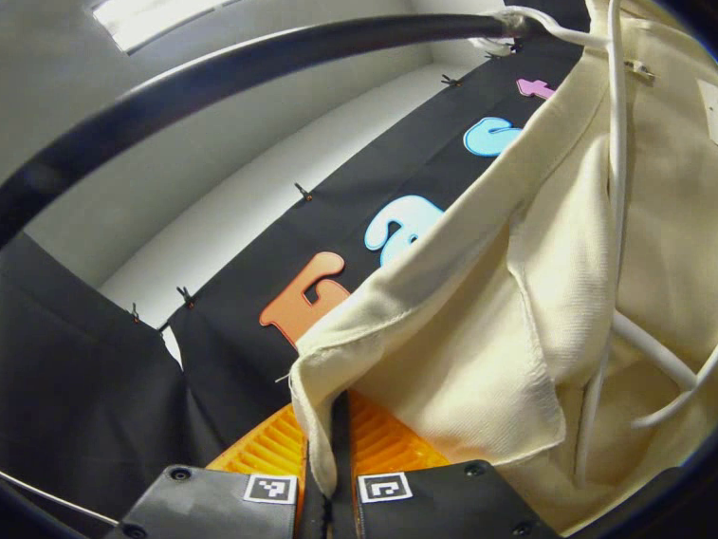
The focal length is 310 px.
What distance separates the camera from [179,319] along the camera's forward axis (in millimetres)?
1017

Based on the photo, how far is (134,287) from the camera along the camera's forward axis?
1.573 metres

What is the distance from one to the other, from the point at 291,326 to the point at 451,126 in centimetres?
88.5

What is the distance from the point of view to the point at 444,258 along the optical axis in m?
0.163

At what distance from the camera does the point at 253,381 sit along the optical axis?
2.491 feet

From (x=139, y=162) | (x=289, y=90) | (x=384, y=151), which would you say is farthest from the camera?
(x=289, y=90)

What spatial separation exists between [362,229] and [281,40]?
793 millimetres

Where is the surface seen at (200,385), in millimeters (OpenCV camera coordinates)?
(-480, 424, 793)

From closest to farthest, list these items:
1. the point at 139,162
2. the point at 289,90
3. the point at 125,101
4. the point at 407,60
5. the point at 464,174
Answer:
the point at 125,101 → the point at 464,174 → the point at 139,162 → the point at 289,90 → the point at 407,60

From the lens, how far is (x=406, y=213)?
0.827m

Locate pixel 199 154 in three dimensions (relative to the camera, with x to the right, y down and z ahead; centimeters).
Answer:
(-99.5, -82.3, 159.6)

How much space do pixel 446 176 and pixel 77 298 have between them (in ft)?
3.635

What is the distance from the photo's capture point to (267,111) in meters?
1.681

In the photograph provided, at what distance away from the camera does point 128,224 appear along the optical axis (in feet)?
5.113

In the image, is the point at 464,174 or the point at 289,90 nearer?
the point at 464,174

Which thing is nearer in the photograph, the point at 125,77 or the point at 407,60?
the point at 125,77

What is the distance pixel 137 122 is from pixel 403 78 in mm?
2626

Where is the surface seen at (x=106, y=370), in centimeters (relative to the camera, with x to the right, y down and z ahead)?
(-59.2, 29.5, 50.4)

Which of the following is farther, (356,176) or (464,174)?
(356,176)

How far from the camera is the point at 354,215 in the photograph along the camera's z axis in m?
0.910

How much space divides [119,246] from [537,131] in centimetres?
226.8

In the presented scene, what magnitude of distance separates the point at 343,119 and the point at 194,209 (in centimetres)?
125.4

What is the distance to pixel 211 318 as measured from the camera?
94.9 cm
